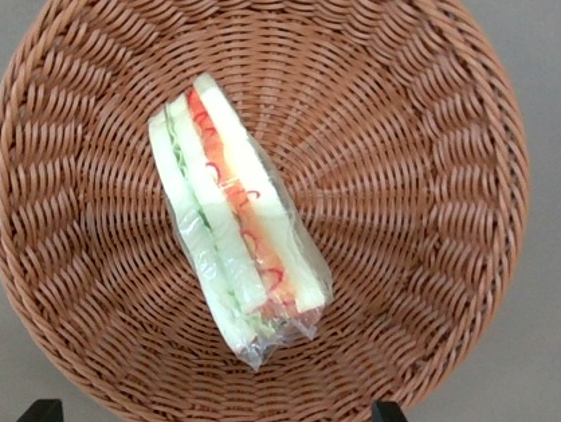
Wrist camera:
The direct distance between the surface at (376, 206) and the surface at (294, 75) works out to 9 cm.
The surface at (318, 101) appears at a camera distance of 31 cm.
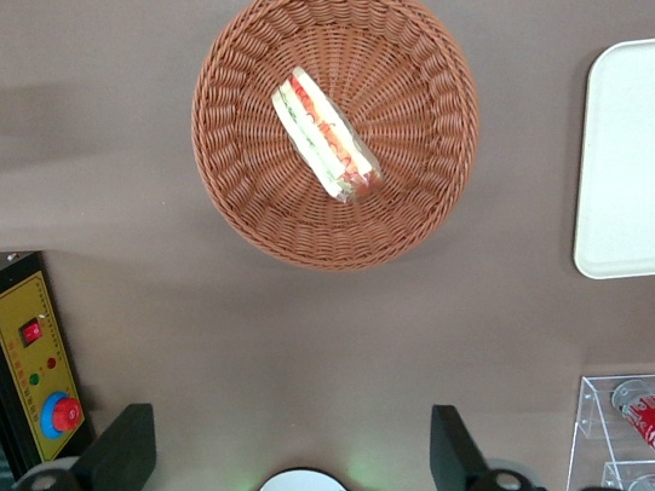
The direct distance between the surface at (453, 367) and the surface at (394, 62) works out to 39 cm.
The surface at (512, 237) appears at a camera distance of 56 cm.
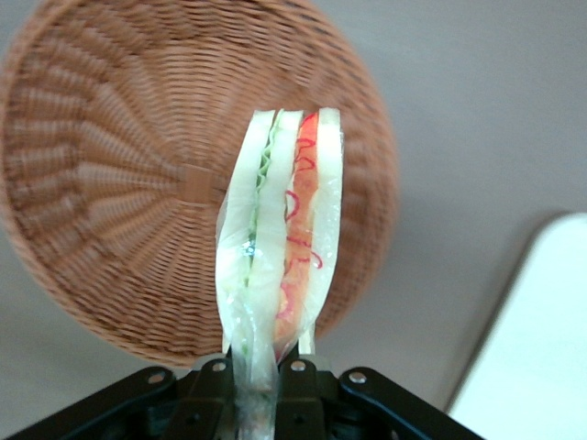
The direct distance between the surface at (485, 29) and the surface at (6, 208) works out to 38 cm.
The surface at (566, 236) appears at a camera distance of 29 cm.
